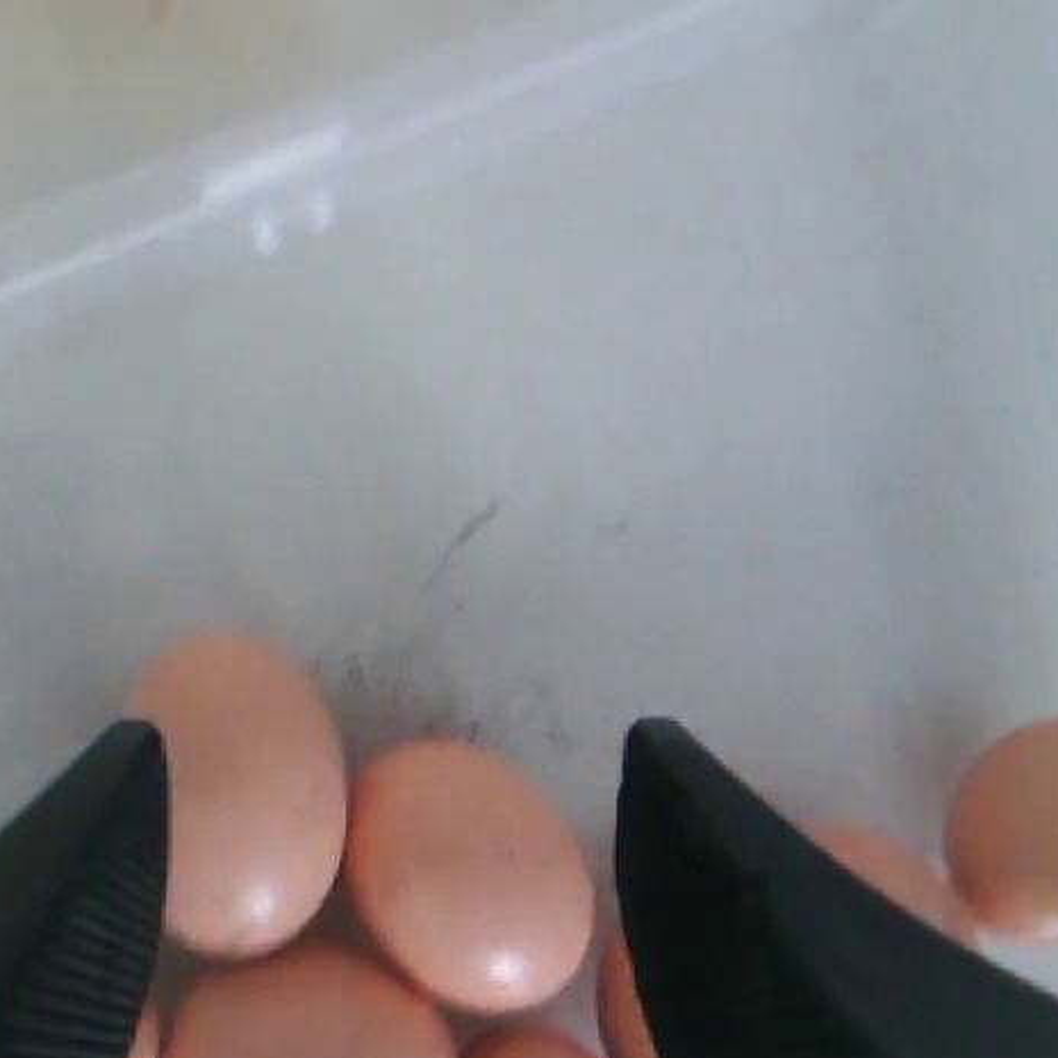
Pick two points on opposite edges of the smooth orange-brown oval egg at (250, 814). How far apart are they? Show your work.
Actual span ≈ 5.7 cm
Endpoints: (216, 630), (275, 948)
Span in the image = √((275 - 216)² + (948 - 630)²) = 323 px
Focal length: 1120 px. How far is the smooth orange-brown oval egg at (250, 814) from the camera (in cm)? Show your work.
Distance = focal length · actual span / span in the image = 1120 · 5.7 / 323 = 19.8 cm
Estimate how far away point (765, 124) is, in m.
0.29
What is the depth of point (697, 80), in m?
0.28
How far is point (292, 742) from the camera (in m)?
0.20
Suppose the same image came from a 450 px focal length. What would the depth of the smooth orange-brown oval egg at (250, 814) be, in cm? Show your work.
Distance = focal length · actual span / span in the image = 450 · 5.7 / 323 = 7.9 cm
